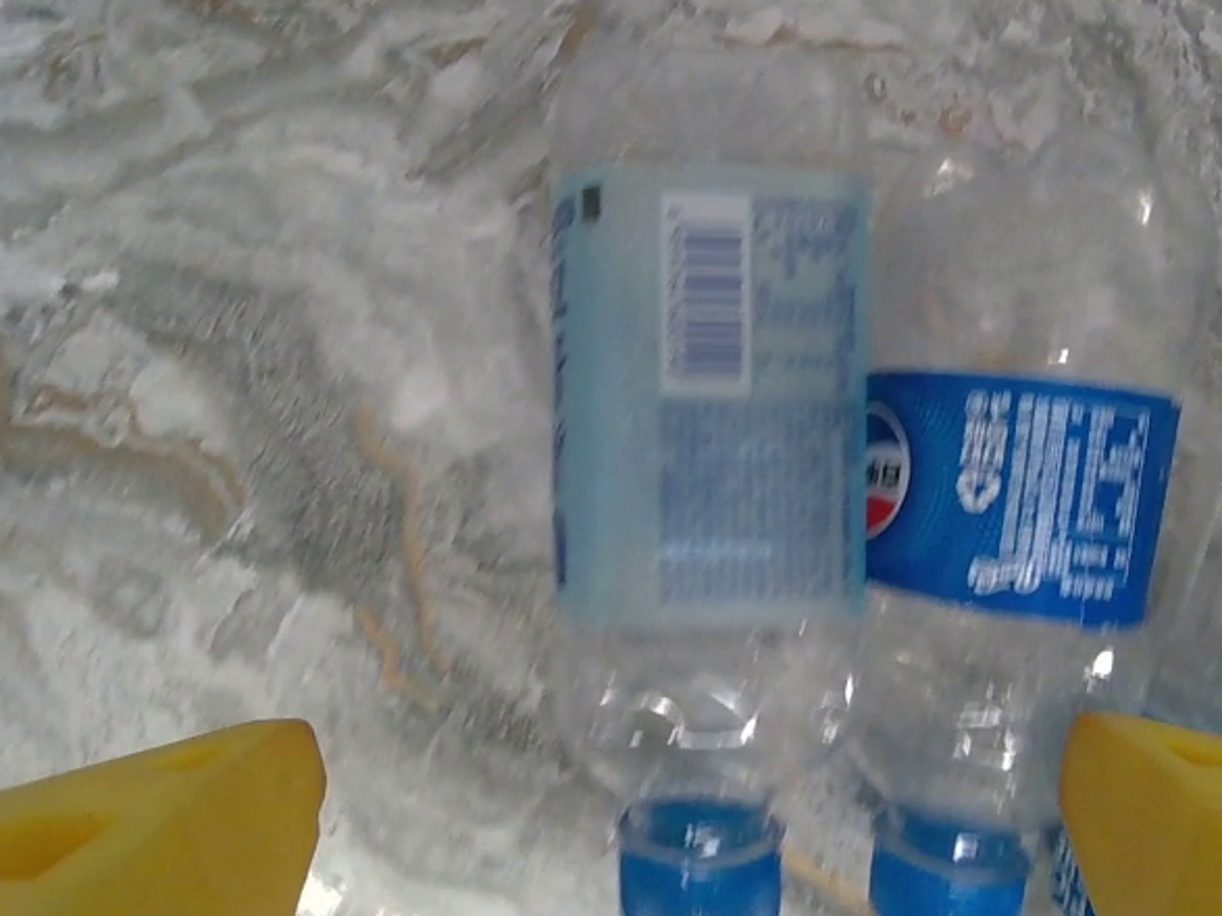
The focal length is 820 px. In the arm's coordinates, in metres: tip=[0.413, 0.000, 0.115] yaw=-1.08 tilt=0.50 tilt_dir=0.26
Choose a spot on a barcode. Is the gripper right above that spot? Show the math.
Barcode: at (704, 227)
Going straight down, the gripper lands at: (655, 678)
Gap right in the image ≈ 0.007 m
Gap up in the image ≈ 0.073 m
Image right, in the arm's axes = (cos(yaw), sin(yaw)) = (cos(-1.08), sin(-1.08)) = (0.471, -0.882)
Image up, in the arm's axes = (-sin(yaw), cos(yaw)) = (0.882, 0.471)
Move = gap right × image right + gap up × image up = 0.007 × (0.471, -0.882) + 0.073 × (0.882, 0.471) = (0.068, 0.028) m
New position = tip + move = (0.413, 0.000) + (0.068, 0.028) = (0.481, 0.028) m
Distance to move = √(0.068² + 0.028²) = 0.074 m
Lined up (within 0.02 m)? 0.074 ≥ 0.02, so no
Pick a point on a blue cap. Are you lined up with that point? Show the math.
Blue cap: at (700, 860)
Going straight down, the gripper lands at: (655, 678)
Gap right in the image ≈ 0.009 m
Gap up in the image ≈ -0.036 m
Image right, in the arm's axes = (cos(yaw), sin(yaw)) = (cos(-1.08), sin(-1.08)) = (0.471, -0.882)
Image up, in the arm's axes = (-sin(yaw), cos(yaw)) = (0.882, 0.471)
Move = gap right × image right + gap up × image up = 0.009 × (0.471, -0.882) + (-0.036) × (0.882, 0.471) = (-0.028, -0.025) m
New position = tip + move = (0.413, 0.000) + (-0.028, -0.025) = (0.385, -0.025) m
Distance to move = √((-0.028)² + (-0.025)²) = 0.038 m
Lined up (within 0.02 m)? 0.038 ≥ 0.02, so no
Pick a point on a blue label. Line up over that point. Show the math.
Blue label: at (1014, 498)
Going straight down, the gripper lands at: (655, 678)
Gap right in the image ≈ 0.061 m
Gap up in the image ≈ 0.030 m
Image right, in the arm's axes = (cos(yaw), sin(yaw)) = (cos(-1.08), sin(-1.08)) = (0.471, -0.882)
Image up, in the arm's axes = (-sin(yaw), cos(yaw)) = (0.882, 0.471)
Move = gap right × image right + gap up × image up = 0.061 × (0.471, -0.882) + 0.030 × (0.882, 0.471) = (0.055, -0.040) m
New position = tip + move = (0.413, 0.000) + (0.055, -0.040) = (0.468, -0.040) m
Distance to move = √(0.055² + (-0.040)²) = 0.068 m
Lined up to begin with (within 0.02 m)? 0.068 ≥ 0.02, so no
